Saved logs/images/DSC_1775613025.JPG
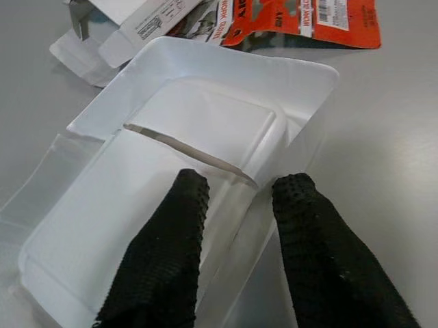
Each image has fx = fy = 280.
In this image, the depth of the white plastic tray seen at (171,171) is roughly 10.9 cm.
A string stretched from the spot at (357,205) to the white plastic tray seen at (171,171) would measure 7.4 cm.
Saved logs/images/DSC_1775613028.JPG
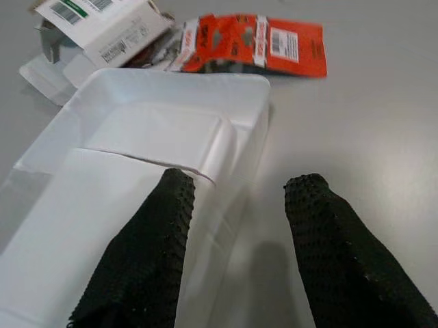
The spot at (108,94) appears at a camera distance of 15.9 cm.
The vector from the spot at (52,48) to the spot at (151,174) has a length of 16.5 cm.
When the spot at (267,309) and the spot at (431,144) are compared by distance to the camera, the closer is the spot at (267,309).
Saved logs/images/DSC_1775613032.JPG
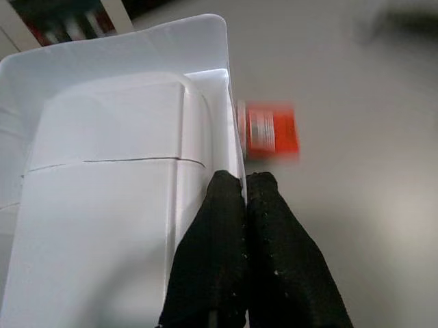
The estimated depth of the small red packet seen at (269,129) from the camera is 22.8 cm.
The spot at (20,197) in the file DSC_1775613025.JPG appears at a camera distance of 12.2 cm.
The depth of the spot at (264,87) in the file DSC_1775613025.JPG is 13.4 cm.
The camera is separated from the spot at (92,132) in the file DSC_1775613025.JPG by 14.6 cm.
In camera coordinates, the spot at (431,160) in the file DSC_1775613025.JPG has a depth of 11.1 cm.
